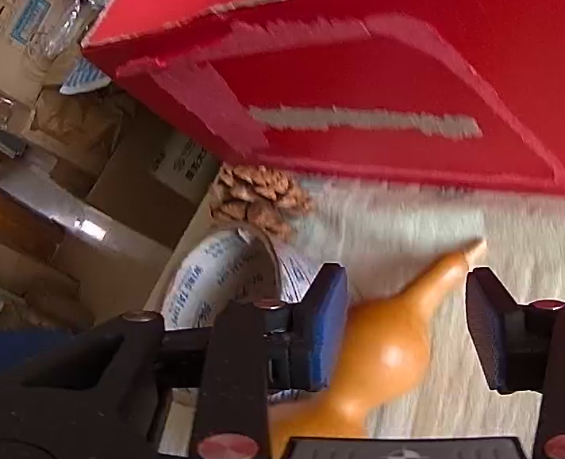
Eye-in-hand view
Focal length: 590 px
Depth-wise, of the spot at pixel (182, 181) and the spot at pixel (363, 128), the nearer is the spot at pixel (363, 128).
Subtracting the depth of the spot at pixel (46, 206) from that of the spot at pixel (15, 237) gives -0.4 meters.
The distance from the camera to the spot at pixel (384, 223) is 0.3 meters.
